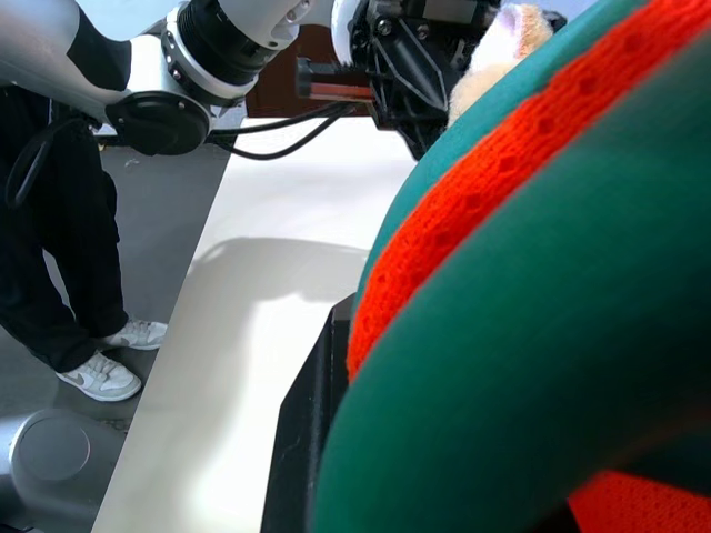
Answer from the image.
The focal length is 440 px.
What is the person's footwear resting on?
The person's white shoes are resting on the grey floor.

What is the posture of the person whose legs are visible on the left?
Standing upright

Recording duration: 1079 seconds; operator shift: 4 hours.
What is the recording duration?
The recording duration is 1079 seconds.

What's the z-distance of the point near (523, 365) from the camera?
~5.4 cm

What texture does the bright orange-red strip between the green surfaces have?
Mesh-like, with small holes

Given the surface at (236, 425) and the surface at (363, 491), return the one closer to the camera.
the surface at (363, 491)

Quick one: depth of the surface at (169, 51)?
~27.6 cm

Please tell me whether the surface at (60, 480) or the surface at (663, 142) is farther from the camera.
the surface at (60, 480)

